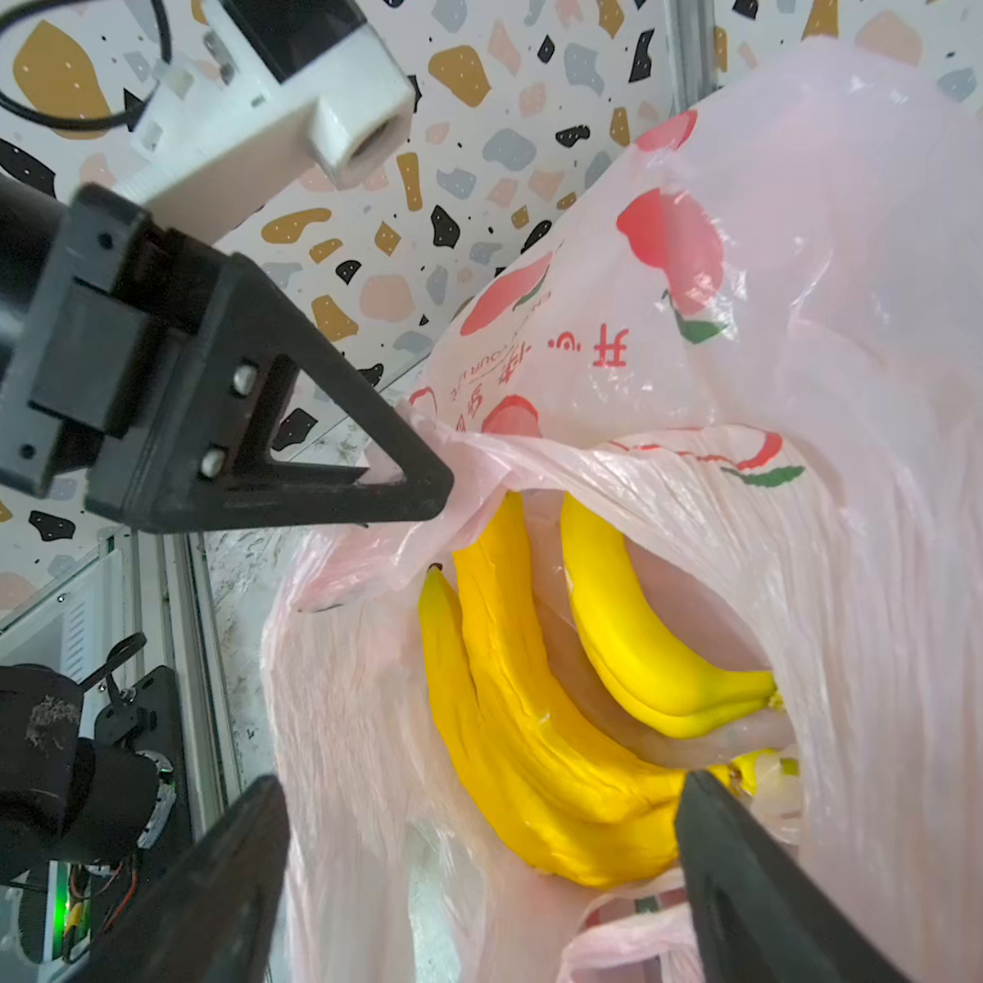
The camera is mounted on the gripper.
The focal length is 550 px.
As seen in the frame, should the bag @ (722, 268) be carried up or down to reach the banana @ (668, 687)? down
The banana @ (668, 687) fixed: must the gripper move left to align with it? no
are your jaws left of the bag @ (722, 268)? yes
